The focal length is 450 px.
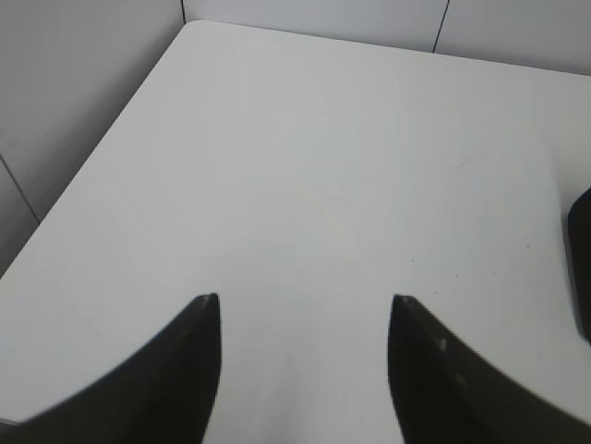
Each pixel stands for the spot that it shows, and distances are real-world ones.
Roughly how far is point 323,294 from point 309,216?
8.3cm

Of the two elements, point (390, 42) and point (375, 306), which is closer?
point (375, 306)

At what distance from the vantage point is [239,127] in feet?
1.647

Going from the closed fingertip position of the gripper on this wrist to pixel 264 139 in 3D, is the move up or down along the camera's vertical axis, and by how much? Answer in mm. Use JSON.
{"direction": "up", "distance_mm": 109}

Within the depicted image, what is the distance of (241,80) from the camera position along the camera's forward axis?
0.569 m

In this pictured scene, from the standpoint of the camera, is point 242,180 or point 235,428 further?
point 242,180

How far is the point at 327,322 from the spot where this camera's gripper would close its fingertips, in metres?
0.233

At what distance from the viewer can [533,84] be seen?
2.033ft

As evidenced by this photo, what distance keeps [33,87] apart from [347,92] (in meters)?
0.342

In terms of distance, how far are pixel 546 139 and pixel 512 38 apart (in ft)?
0.551

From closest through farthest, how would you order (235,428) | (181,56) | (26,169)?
(235,428) < (26,169) < (181,56)

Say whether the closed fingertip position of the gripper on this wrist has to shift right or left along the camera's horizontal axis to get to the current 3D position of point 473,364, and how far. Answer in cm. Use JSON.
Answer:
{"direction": "right", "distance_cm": 3.0}

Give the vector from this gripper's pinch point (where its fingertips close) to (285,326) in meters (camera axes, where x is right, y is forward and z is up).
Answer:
(-0.012, 0.220, -0.056)

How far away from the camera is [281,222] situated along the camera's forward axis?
16.16 inches

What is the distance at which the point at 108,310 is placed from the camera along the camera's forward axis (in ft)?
1.109

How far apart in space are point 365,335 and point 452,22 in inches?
18.27

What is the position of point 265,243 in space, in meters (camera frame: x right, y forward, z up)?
(-0.029, 0.392, -0.030)

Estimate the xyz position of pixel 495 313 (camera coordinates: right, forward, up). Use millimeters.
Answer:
(157, 363, -82)

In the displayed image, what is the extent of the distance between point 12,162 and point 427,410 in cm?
42.6

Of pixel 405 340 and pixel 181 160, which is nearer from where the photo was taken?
pixel 405 340

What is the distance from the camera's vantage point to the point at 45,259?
0.364 meters

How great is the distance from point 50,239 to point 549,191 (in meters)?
0.475

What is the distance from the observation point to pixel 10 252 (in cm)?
41.5

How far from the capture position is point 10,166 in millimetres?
402

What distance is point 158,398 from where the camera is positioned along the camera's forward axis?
74mm

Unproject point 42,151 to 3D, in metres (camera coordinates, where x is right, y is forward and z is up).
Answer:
(-0.243, 0.435, 0.055)

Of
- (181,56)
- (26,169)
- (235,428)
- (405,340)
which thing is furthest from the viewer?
(181,56)
